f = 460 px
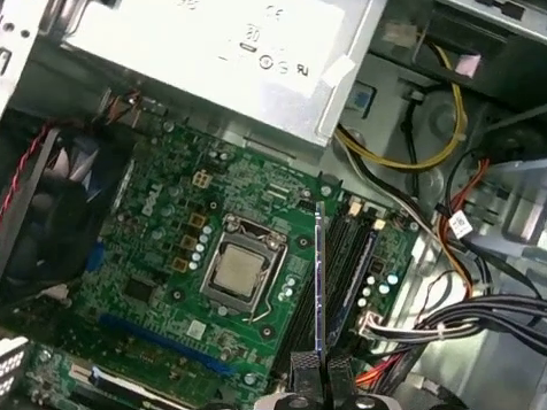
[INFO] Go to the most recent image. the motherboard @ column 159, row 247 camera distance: 14.1 inches
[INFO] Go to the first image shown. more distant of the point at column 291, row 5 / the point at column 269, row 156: the point at column 269, row 156
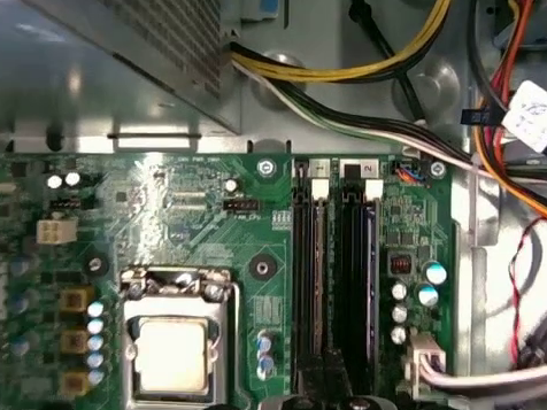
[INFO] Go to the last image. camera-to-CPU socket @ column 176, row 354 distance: 7.8 inches
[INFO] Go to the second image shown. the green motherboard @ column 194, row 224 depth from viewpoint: 7.9 inches
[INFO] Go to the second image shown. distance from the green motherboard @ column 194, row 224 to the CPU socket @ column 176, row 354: 2.2 inches
